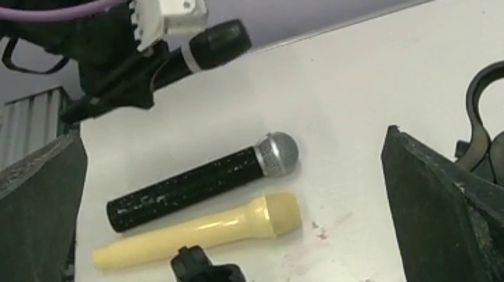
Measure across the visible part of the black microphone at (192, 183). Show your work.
True size ≈ 23.2 cm
Opposite edges: (107, 213), (296, 147)
Size in pixels = √((296 - 107)² + (213 - 147)²) = 200 px
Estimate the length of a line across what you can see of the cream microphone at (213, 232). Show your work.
True size ≈ 23.2 cm
Opposite edges: (98, 269), (297, 207)
Size in pixels = √((297 - 98)² + (269 - 207)²) = 208 px
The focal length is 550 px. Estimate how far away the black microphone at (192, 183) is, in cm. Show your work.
Depth = focal length · true size / size in pixels = 550 · 23.2 / 200 = 63.8 cm
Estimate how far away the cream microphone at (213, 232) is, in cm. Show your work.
Depth = focal length · true size / size in pixels = 550 · 23.2 / 208 = 61.3 cm
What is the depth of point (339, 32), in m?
0.81
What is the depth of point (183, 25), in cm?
50.2
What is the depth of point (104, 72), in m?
0.54
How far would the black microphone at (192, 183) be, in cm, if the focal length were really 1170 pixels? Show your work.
Depth = focal length · true size / size in pixels = 1170 · 23.2 / 200 = 135.7 cm
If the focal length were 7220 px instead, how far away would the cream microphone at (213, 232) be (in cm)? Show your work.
Depth = focal length · true size / size in pixels = 7220 · 23.2 / 208 = 805.3 cm
